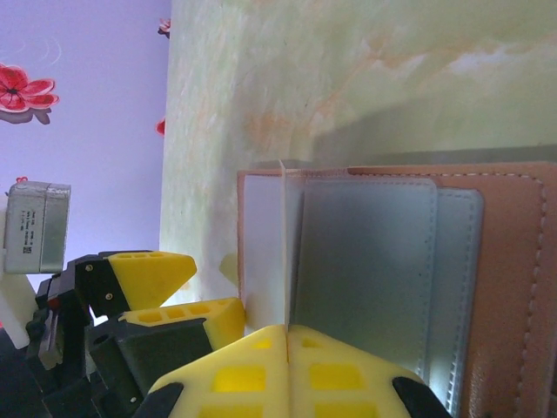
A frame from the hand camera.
The actual distance between the spot at [152, 329] and the spot at [193, 344] is close to 20 millimetres.
The difference in camera distance, the spot at [332, 202] minus the spot at [435, 85], is 27 millimetres.
Relative to the camera, the spot at [152, 329] sits at a depth of 145 millimetres.
